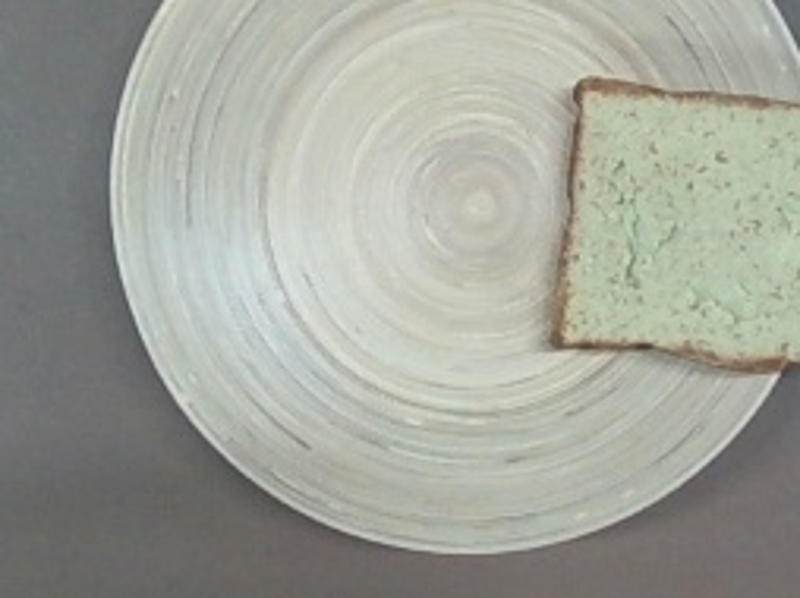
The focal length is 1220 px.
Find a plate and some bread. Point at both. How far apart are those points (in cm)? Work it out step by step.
Plate: at (344, 121), depth ≈ 53.4 cm
Bread: at (735, 234), depth ≈ 50.2 cm
Offset across the image ≈ 17.4 cm
Depth offset = 53.4 − 50.2 = 3.2 cm
Distance = √(offset across the image² + depth offset²) = √(17.4² + 3.2²) = 17.7 cm
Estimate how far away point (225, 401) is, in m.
0.536
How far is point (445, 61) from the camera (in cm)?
53.2
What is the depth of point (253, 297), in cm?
53.7
